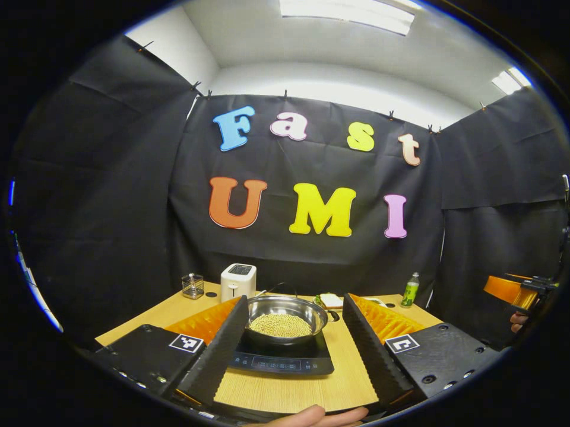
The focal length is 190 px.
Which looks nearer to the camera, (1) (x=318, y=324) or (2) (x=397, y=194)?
(1) (x=318, y=324)

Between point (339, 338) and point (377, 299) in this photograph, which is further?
point (377, 299)

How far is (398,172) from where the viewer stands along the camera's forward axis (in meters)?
0.962

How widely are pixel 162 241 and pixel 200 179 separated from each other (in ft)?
1.408

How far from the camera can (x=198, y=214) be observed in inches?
36.74

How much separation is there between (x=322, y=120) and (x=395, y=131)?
0.493 metres

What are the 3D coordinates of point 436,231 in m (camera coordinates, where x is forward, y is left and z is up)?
(0.896, -0.935, -0.126)

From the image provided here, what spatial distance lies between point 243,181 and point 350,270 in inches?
30.58

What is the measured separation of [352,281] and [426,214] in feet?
2.136

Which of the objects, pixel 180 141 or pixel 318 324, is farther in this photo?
pixel 180 141

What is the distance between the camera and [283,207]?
37.81 inches

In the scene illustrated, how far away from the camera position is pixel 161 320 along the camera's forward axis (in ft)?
1.325

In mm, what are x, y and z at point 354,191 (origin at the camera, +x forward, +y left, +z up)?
(962, -372, 133)

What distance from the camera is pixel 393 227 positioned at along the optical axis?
3.034 feet

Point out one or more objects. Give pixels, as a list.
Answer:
- cooktop (282, 359)

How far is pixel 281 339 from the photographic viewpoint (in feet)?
1.155

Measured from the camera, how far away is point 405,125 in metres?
0.997

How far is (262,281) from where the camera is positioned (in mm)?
915
